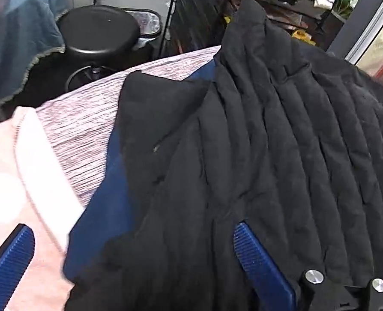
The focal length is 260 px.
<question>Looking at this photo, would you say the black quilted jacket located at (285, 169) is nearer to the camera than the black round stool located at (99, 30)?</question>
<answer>yes</answer>
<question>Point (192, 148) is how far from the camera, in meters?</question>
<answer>Roughly 0.138 meters.</answer>
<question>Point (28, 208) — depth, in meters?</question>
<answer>Its depth is about 0.293 meters.</answer>
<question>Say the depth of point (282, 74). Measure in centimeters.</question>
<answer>18.1 centimeters, roughly.</answer>
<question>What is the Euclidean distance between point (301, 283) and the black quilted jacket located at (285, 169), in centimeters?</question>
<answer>Straight line: 9.6 centimeters.</answer>
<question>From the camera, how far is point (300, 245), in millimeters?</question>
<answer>That's 148 millimeters.</answer>
